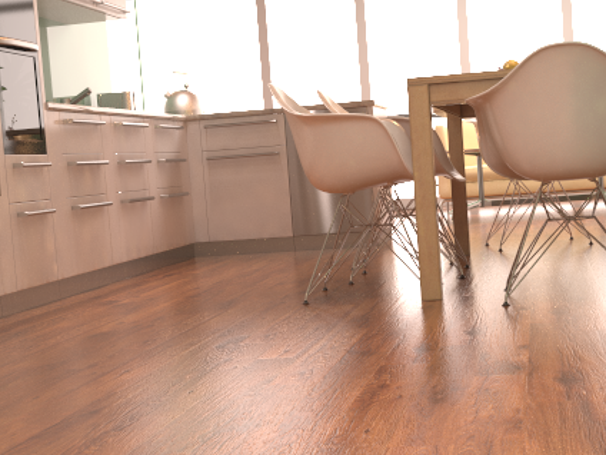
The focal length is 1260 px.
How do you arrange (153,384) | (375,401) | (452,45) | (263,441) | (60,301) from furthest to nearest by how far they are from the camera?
(452,45), (60,301), (153,384), (375,401), (263,441)

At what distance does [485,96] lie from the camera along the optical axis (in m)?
4.32

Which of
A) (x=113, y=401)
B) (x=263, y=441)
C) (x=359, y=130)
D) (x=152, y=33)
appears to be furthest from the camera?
(x=152, y=33)

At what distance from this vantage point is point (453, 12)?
12717 mm

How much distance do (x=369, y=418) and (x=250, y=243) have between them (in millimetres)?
5447

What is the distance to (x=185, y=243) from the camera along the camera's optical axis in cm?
781

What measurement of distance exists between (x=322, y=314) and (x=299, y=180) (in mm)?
3492

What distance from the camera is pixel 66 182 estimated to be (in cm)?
591

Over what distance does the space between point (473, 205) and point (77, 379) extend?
22.9 feet

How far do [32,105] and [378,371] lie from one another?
2.94 m

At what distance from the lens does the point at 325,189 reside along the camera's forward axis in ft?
16.1

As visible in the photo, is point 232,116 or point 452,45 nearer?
point 232,116

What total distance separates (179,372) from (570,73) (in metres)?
1.70

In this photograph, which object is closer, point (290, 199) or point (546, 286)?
point (546, 286)

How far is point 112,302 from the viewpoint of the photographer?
544 cm

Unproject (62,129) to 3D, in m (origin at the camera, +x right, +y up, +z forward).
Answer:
(-1.12, 0.46, 5.90)

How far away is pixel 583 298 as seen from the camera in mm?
4352

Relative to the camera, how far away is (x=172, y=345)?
3.91 metres

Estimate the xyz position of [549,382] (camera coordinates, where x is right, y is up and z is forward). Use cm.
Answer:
(55, -35, 282)

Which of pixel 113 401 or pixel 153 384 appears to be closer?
pixel 113 401

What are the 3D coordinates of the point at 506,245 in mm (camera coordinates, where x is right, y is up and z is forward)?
(1142, -102, 7088)

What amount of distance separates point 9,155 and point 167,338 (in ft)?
5.20

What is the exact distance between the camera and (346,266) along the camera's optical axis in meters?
6.42
